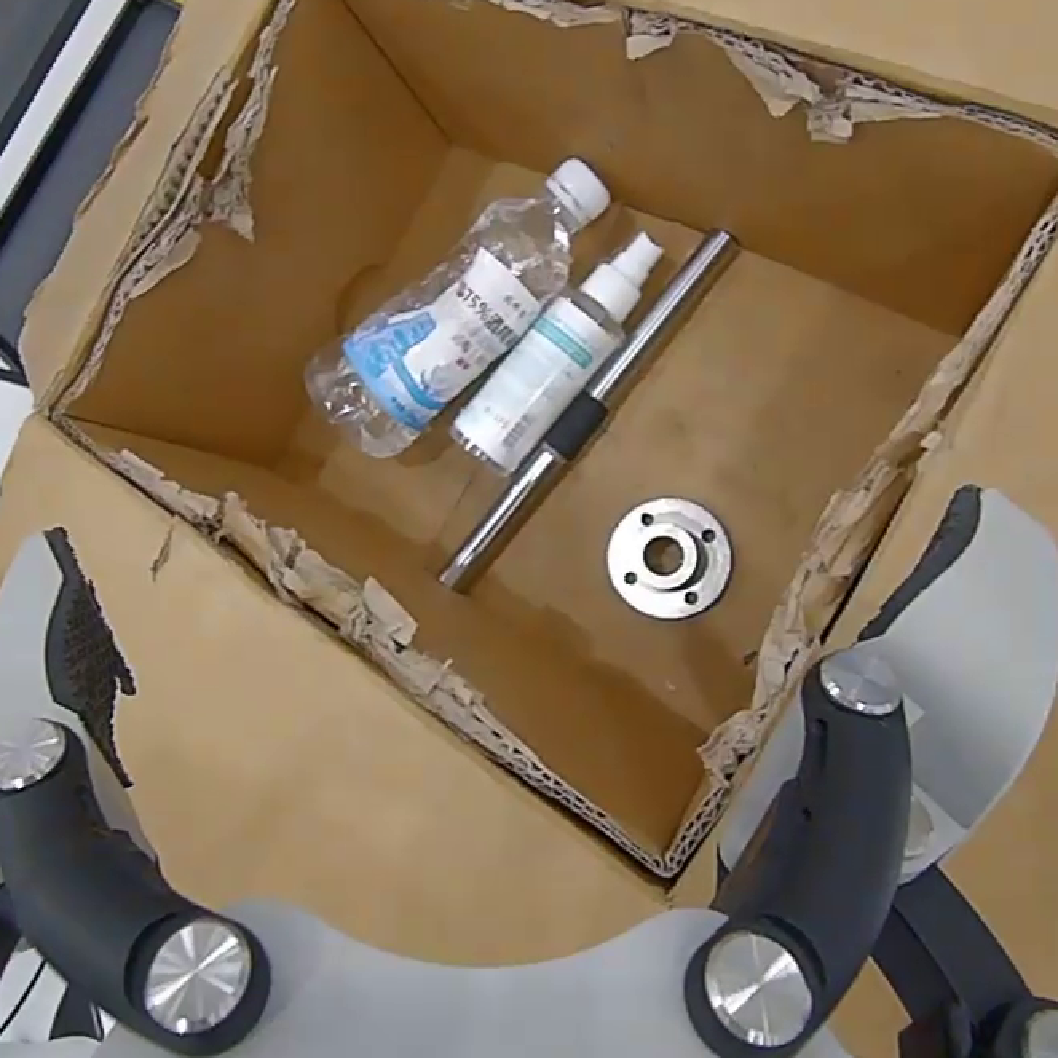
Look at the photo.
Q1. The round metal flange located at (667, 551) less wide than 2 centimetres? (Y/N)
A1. N

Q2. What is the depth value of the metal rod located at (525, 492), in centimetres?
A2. 39.4

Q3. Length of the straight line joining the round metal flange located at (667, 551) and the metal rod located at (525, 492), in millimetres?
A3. 78

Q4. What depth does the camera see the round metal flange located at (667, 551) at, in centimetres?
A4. 36.7

